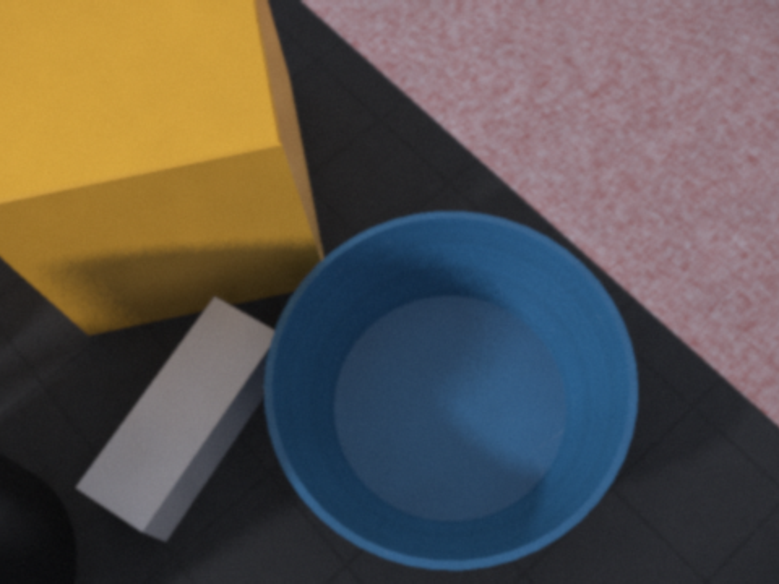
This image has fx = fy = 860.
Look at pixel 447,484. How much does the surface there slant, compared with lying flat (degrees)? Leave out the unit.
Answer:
0
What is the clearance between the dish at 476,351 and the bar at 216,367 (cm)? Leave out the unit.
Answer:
0.6
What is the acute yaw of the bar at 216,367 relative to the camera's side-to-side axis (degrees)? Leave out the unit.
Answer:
59
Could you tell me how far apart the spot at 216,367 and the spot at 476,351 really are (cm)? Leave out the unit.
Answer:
8.3
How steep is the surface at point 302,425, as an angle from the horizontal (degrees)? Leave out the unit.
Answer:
62
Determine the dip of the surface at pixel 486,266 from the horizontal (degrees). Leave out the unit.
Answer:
61
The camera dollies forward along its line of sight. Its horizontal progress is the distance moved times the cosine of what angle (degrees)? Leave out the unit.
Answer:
67
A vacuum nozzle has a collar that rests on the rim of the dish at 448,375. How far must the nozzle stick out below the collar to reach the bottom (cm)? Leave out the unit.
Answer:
2.8
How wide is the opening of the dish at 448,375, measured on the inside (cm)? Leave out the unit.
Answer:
10.3
